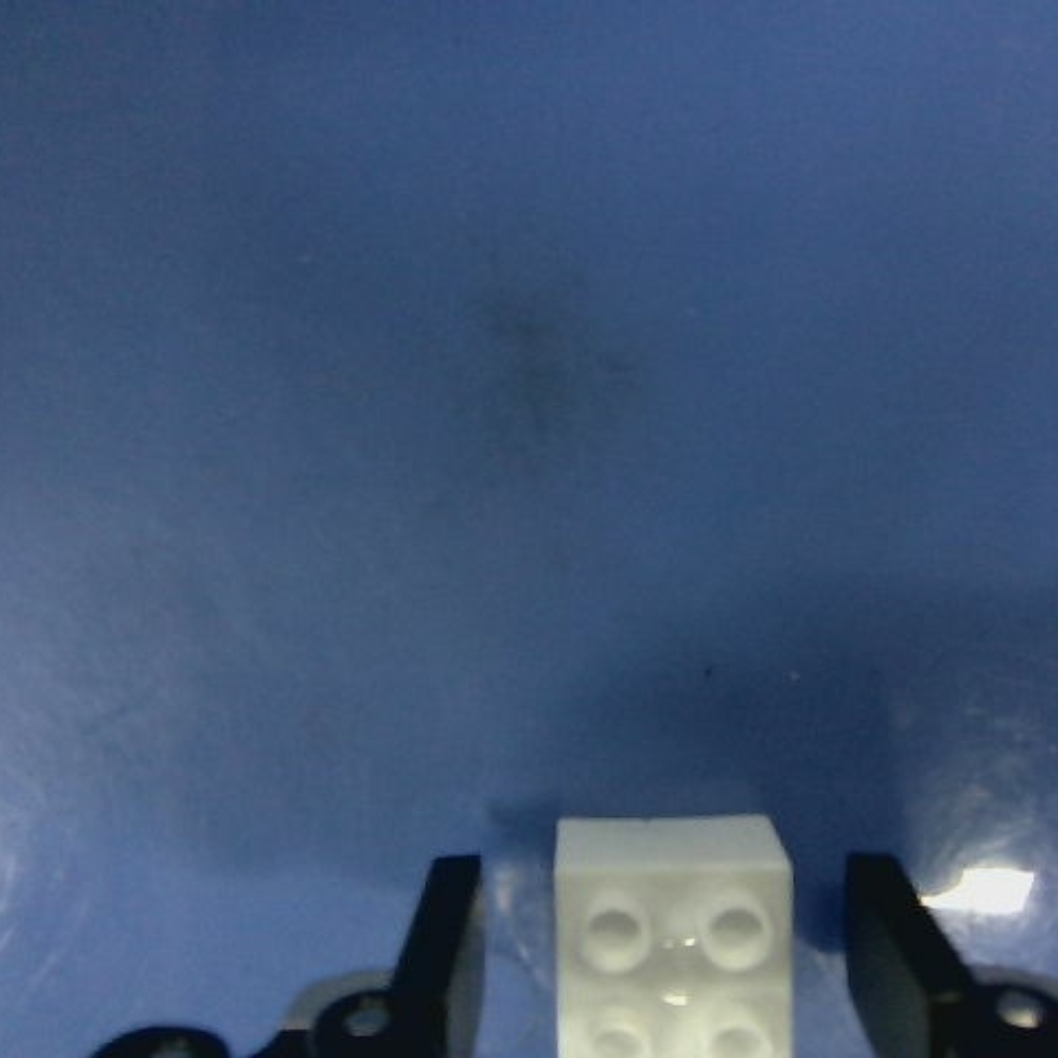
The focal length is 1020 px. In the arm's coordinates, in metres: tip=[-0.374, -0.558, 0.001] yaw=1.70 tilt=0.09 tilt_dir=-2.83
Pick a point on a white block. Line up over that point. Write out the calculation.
White block: pixel (673, 909)
Going straight down, the gripper lands at: (673, 899)
Error right in the picture ~ 0.000 m
Error up in the picture ~ 0.001 m
Picture right, in the arm's axes = (cos(yaw), sin(yaw)) = (cos(1.70), sin(1.70)) = (-0.129, 0.992)
Picture up, in the arm's axes = (-sin(yaw), cos(yaw)) = (-0.992, -0.129)
Move = error right * picture right + error up * picture up = 0.000 * (-0.129, 0.992) + 0.001 * (-0.992, -0.129) = (-0.001, 0.000) m
Goal = tip + move = (-0.374, -0.558) + (-0.001, 0.000) = (-0.375, -0.558) m
Distance to move = sqrt((-0.001)**2 + 0.000**2) = 0.001 m
Lined up already (within 0.02 m)? 0.001 < 0.02, so yes
